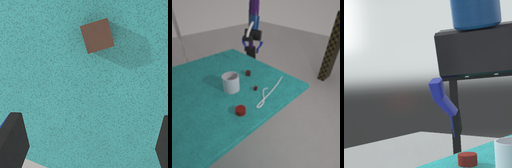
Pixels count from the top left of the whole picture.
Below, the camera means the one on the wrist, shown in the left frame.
Depth-wise, how much farther is the point at x=142, y=58 than the block seen at x=97, y=35?

0.035 m

The point at x=72, y=34 is how far from the camera?

0.226 m

Which sits in front relative to the camera, the point at x=160, y=76 or the point at x=51, y=158?

The point at x=160, y=76

is the point at x=2, y=109 closer than 0.6 m to the camera

Yes

